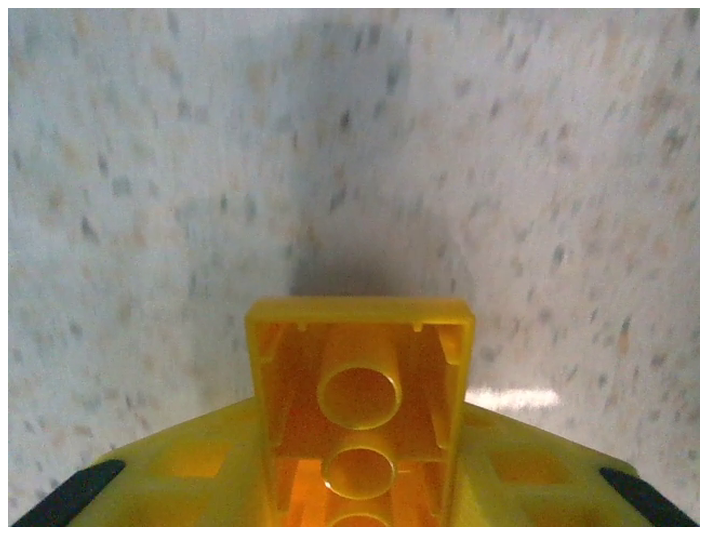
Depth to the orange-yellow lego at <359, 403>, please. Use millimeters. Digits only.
69
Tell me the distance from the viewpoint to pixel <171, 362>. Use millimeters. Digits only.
86
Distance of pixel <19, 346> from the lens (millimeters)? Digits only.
82
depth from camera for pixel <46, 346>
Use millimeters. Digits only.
83
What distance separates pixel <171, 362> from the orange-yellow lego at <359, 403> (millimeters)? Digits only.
42
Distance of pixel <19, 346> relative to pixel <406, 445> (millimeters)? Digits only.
77
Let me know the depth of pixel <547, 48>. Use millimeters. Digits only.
71
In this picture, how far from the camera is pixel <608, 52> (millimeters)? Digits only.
72
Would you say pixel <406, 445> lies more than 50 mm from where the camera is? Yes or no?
yes
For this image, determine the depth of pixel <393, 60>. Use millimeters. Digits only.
69
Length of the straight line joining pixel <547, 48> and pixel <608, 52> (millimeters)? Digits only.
11
